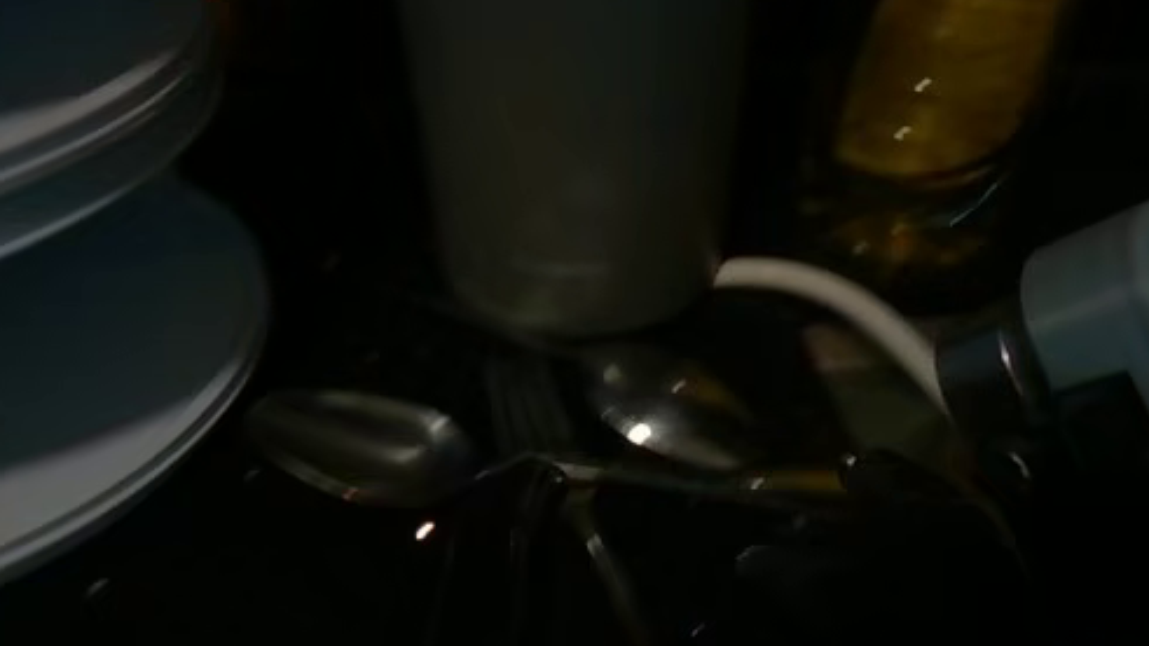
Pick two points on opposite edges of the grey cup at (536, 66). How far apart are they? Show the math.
Physical span: about 10.6 cm
Edges: (410, 66), (742, 66)
Span in pixels = 742 - 410 = 332 px
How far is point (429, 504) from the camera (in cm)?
27.9
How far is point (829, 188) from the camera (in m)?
0.396
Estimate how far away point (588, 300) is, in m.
0.331
